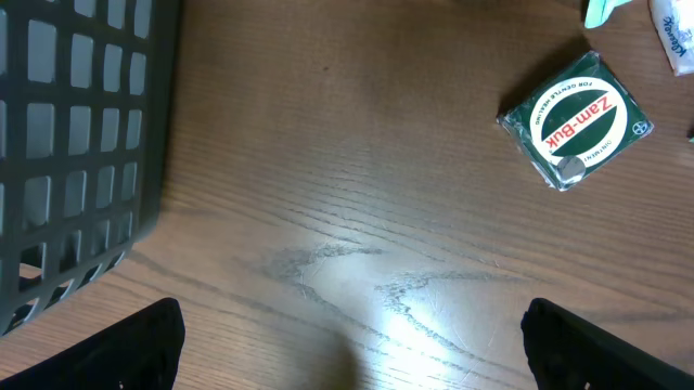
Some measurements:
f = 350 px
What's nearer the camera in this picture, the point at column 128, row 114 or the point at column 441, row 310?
the point at column 128, row 114
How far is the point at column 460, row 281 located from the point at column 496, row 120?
12.2 centimeters
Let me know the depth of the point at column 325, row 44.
25.7 centimeters
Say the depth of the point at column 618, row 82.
22.6 centimeters
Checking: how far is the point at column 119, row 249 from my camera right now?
25.0 centimeters
